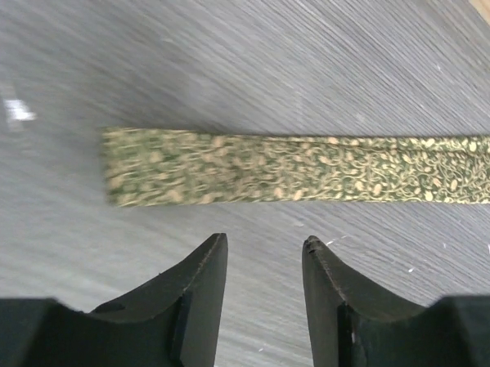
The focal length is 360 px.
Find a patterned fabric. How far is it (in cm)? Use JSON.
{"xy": [171, 167], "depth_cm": 18.1}
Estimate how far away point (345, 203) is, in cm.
23.5
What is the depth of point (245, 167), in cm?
19.7
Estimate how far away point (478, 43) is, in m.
0.23
